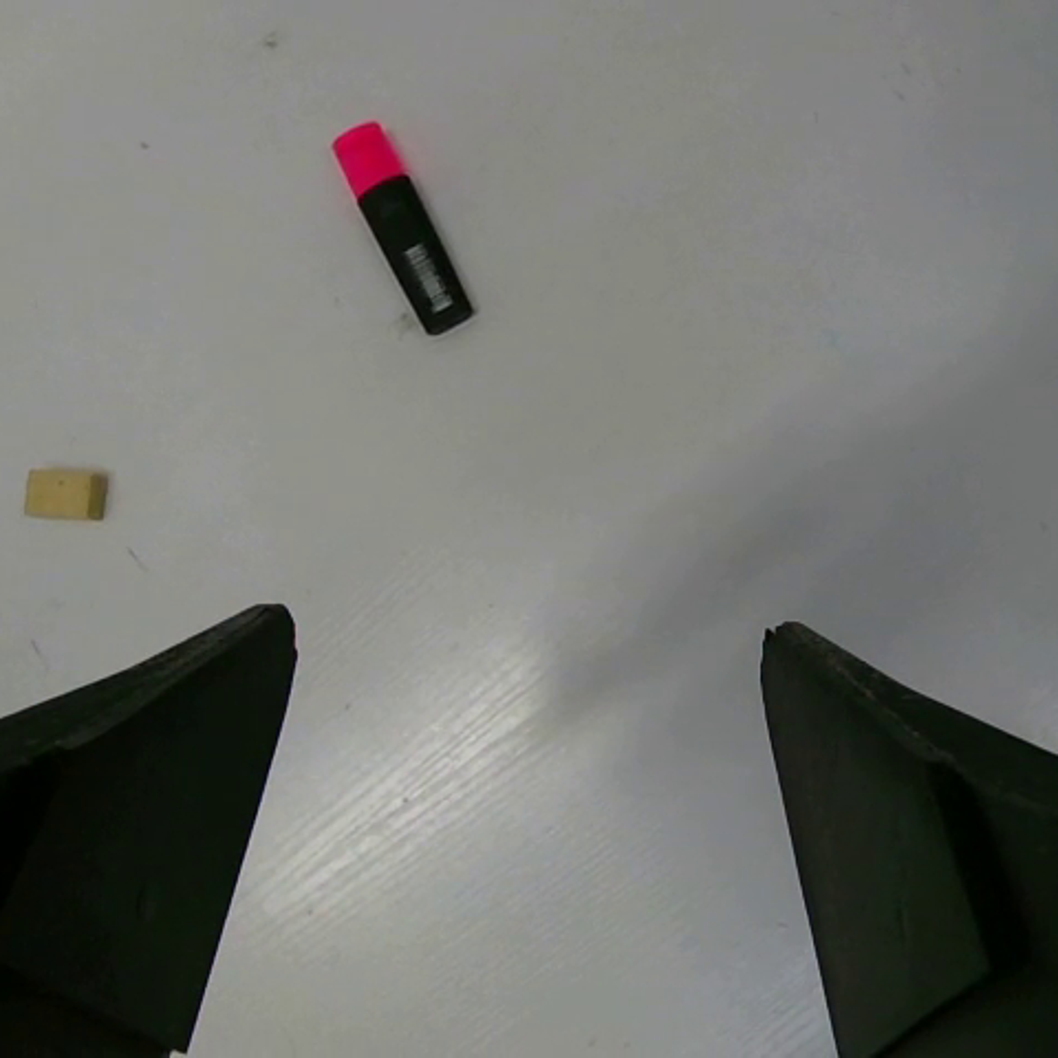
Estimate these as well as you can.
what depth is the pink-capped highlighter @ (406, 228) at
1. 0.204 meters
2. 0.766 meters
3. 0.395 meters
3.
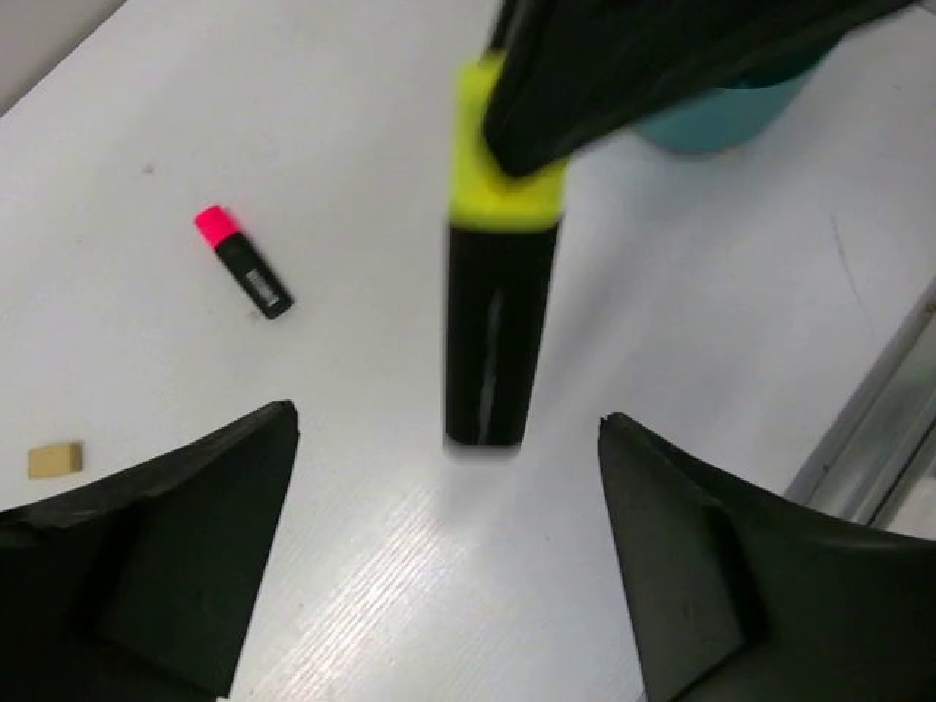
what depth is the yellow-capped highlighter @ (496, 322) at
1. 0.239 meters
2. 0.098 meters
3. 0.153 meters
3.
